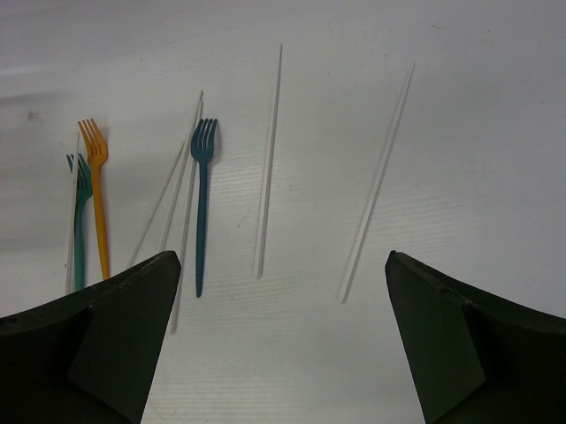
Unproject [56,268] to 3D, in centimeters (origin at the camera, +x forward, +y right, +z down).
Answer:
(35.9, -23.3, 6.1)

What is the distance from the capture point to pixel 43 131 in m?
0.381

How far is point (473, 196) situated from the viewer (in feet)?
0.992

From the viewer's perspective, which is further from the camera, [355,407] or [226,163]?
[226,163]

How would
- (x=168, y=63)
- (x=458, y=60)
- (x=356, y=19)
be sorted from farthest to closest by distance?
1. (x=168, y=63)
2. (x=356, y=19)
3. (x=458, y=60)

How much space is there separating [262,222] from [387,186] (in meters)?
0.120

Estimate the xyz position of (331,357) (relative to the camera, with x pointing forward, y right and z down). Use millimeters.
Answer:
(306, 45, 130)

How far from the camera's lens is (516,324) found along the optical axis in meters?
0.069

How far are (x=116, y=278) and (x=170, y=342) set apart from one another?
25.1cm

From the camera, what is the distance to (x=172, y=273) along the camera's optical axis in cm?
14.4

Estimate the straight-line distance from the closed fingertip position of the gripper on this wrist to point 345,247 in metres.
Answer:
0.177

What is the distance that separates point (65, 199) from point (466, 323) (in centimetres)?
39.5

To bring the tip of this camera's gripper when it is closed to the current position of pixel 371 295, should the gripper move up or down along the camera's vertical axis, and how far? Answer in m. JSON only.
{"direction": "down", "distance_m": 0.054}

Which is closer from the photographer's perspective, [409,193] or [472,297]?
[472,297]

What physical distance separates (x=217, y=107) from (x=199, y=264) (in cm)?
15.8

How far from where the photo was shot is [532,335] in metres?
0.061

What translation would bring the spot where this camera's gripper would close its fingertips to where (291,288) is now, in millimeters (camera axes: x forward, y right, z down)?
(170, 10, 50)

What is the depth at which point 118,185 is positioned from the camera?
0.359 metres

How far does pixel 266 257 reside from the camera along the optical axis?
0.326 metres

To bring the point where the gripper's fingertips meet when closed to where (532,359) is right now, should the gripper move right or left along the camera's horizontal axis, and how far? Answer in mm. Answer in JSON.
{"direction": "right", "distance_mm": 45}

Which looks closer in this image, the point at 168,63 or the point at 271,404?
the point at 271,404

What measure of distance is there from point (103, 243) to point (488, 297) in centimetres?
35.0

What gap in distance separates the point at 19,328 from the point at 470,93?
1.171ft

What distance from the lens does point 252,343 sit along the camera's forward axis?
0.318 metres

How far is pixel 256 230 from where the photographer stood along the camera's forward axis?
33.0 centimetres

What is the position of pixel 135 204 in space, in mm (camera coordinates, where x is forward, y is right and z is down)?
(353, -147, -6)

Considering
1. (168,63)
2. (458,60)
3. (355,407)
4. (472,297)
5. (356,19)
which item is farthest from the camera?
(168,63)
